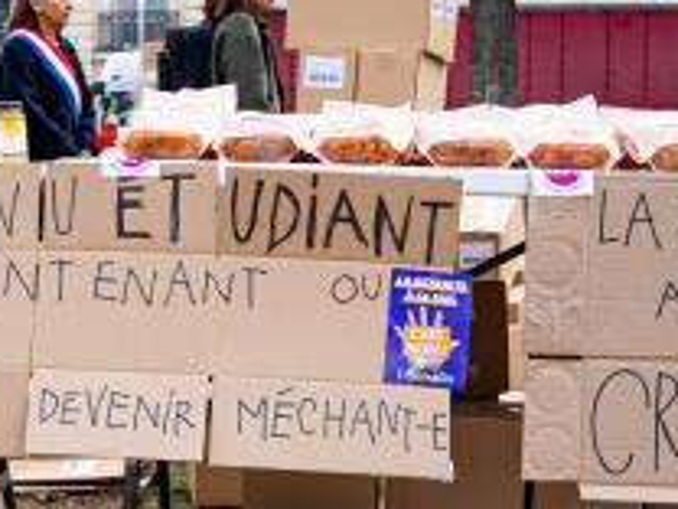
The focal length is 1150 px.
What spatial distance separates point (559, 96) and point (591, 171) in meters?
16.7

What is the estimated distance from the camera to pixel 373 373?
7.60 ft

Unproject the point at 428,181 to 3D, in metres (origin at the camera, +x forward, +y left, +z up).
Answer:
(2.33, -0.17, 0.14)

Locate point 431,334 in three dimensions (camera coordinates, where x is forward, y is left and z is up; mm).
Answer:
(2339, -170, -152)

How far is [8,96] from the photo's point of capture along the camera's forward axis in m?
3.87

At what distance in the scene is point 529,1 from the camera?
1970cm

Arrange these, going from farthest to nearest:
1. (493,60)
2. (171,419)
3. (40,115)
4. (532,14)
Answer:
(532,14) > (493,60) > (40,115) > (171,419)

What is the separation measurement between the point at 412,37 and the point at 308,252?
3.21m

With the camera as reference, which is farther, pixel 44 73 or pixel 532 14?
pixel 532 14

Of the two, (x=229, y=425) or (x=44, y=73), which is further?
(x=44, y=73)

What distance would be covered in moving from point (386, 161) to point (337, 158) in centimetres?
10

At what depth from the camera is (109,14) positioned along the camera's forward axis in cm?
2122

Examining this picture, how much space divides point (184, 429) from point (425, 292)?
54 centimetres

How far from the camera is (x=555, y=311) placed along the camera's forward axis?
2.39m

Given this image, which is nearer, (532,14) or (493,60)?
(493,60)

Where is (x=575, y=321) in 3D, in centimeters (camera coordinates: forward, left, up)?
(239, -44, -12)

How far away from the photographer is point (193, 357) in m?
2.28

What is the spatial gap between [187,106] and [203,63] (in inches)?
126

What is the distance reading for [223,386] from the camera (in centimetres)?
228

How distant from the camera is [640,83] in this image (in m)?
19.4

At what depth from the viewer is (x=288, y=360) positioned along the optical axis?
2.31 metres

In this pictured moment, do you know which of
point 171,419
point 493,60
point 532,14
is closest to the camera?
point 171,419

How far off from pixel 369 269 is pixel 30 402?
720 millimetres
